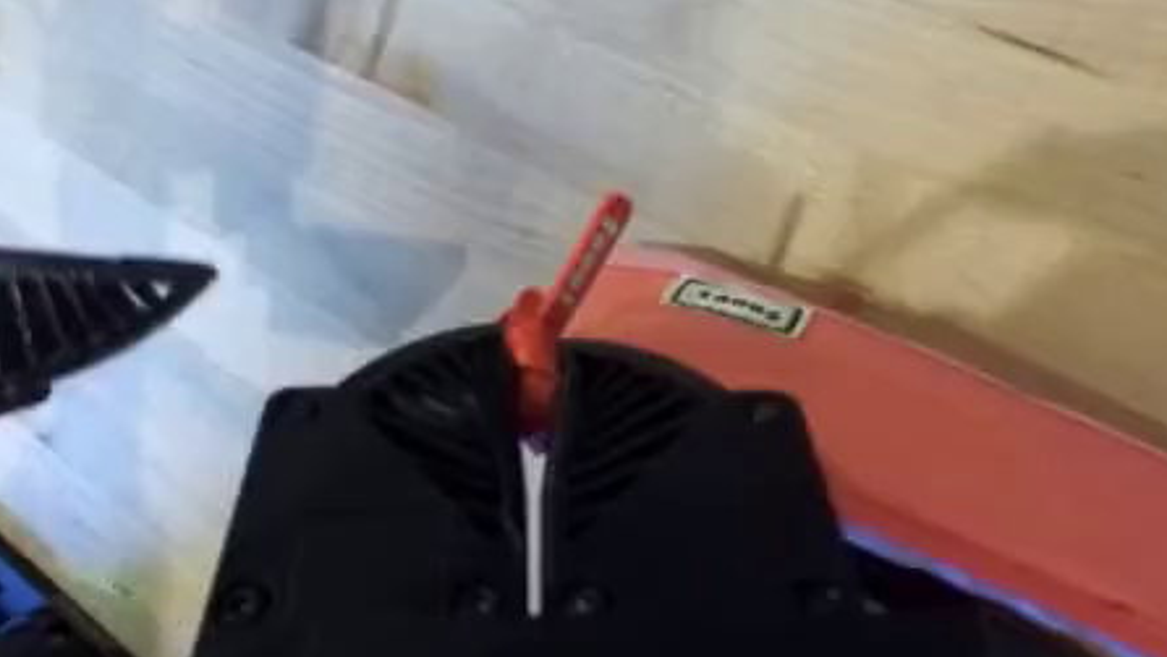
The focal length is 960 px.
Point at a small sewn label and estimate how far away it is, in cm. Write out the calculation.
Position in the image: (697, 291)
Edge pixels: (670, 287), (806, 324)
Span in the image = √((806 - 670)² + (324 - 287)²) = 141 px
Real span ≈ 3.6 cm
Distance from the camera = focal length · real span / span in the image = 960 · 3.6 / 141 = 24.5 cm
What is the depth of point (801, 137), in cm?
29.9
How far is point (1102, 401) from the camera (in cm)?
26.5
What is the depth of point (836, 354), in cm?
23.8
